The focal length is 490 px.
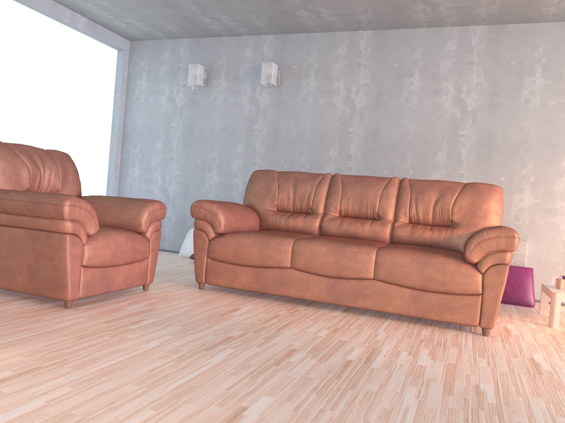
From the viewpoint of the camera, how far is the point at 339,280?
10.4 feet

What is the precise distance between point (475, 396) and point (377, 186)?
7.10ft

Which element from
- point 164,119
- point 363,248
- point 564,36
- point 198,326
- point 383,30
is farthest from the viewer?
point 164,119

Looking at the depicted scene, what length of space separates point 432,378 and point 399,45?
3.61 m

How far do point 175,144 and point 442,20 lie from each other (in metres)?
3.11

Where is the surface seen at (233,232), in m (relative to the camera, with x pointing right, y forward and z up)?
(-0.37, 3.62, -0.15)

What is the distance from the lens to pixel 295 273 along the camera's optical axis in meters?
3.28

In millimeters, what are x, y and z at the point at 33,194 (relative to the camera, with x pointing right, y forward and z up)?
(-1352, 2656, 91)

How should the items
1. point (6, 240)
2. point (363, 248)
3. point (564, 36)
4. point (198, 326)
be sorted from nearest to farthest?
point (198, 326)
point (6, 240)
point (363, 248)
point (564, 36)

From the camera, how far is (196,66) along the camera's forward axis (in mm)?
5370

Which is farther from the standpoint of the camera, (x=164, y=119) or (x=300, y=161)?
(x=164, y=119)

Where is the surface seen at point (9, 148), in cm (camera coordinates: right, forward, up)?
(-171, 306, 40)

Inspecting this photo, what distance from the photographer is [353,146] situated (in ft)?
16.1

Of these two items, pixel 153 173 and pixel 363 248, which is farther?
pixel 153 173

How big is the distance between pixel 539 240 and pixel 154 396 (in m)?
3.82

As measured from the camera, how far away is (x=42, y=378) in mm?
1703

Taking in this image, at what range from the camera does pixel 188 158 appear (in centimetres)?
559

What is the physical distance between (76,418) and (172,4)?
4132 mm

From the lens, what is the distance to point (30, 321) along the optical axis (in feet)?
7.78

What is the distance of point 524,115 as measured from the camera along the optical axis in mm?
4373

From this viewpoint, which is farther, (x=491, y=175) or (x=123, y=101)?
(x=123, y=101)

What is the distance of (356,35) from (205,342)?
12.2 feet

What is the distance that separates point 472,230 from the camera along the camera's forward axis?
351 centimetres
